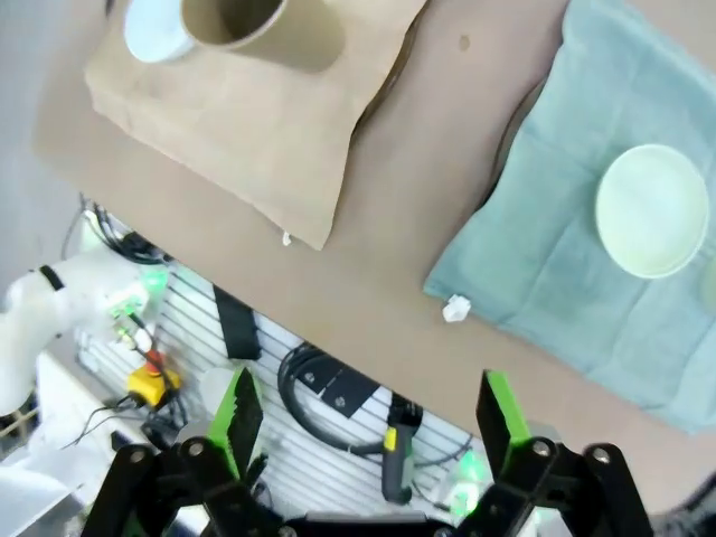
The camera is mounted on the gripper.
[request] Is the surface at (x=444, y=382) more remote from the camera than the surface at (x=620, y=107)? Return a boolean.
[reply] True
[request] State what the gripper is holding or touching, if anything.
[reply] The gripper's jaws are open and it isn't holding anything.
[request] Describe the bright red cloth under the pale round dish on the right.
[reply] The cloth under the pale round dish is not red but a light blue-green, and it looks slightly wrinkled.
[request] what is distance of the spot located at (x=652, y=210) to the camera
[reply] Around 282 mm
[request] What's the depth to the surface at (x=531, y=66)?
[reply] Around 318 mm
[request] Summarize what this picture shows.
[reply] A tilted view past an open black and green gripper shows a tan tabletop with a brown mat holding a beige cup-like container and a blue-green cloth holding a pale round dish, beside a slatted metal surface with cables, a yellow and red device and part of a white robot arm.
